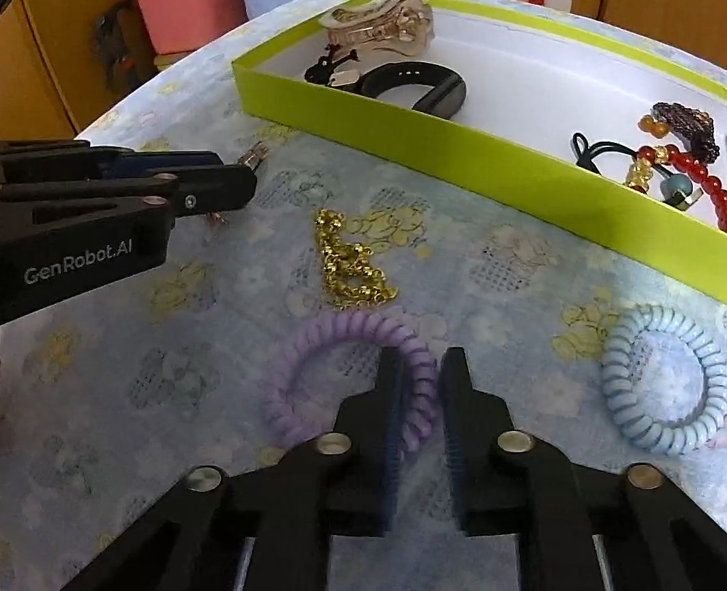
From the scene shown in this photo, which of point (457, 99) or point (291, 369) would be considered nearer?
point (291, 369)

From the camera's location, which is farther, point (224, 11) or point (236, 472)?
point (224, 11)

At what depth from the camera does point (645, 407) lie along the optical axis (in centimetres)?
11.0

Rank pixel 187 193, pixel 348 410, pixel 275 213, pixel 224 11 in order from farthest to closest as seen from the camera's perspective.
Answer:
1. pixel 224 11
2. pixel 275 213
3. pixel 187 193
4. pixel 348 410

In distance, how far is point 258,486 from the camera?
75 mm

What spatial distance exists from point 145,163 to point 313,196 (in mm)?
75

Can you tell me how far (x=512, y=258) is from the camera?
0.490ft

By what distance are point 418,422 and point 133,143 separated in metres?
0.237

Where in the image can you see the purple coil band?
(347, 379)

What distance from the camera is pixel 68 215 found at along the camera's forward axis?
0.281 feet

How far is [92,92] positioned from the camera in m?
0.658

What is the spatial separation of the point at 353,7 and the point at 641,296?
0.242 meters

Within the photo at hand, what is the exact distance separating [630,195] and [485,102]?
0.379 feet

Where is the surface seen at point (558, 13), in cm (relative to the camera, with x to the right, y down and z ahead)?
(17.3, -25.8, 29.3)

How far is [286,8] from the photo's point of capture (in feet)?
1.136

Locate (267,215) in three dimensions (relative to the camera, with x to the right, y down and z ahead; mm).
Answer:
(-42, -34, 176)

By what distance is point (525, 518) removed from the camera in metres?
0.062

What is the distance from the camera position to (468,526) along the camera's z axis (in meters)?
0.067
